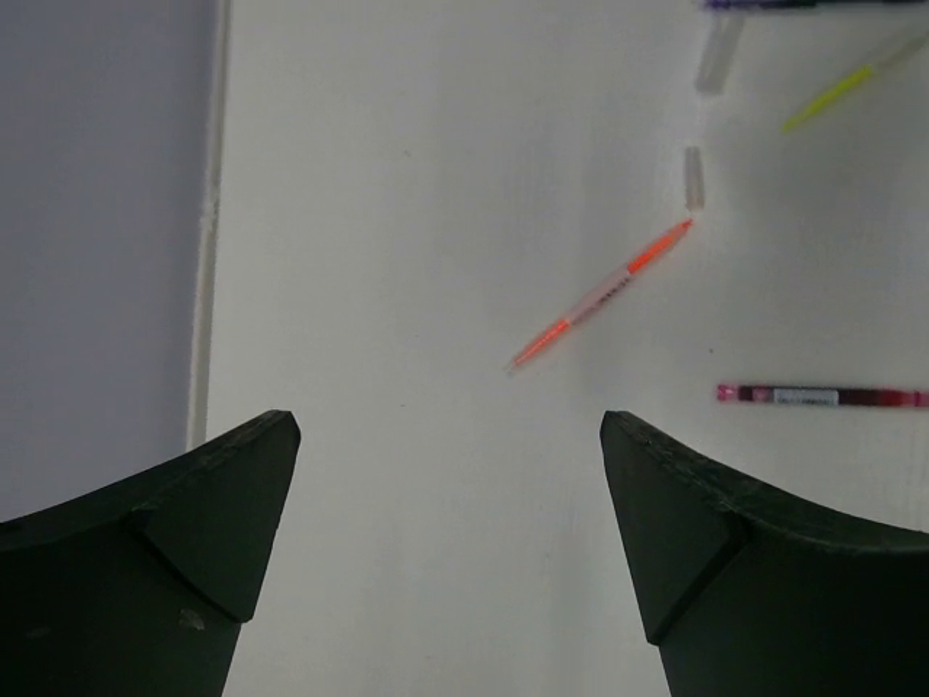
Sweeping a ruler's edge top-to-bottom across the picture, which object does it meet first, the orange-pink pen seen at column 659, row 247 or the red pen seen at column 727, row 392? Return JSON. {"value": "the orange-pink pen"}
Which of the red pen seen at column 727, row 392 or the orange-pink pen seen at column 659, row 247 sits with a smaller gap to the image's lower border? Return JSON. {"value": "the red pen"}
